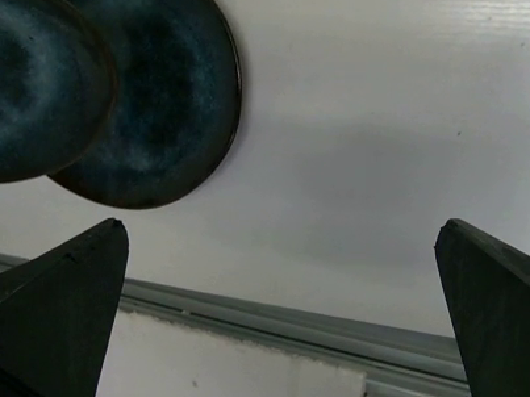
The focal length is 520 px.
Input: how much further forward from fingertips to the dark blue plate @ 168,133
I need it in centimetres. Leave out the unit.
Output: 15
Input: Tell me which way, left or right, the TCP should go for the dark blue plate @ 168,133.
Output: left
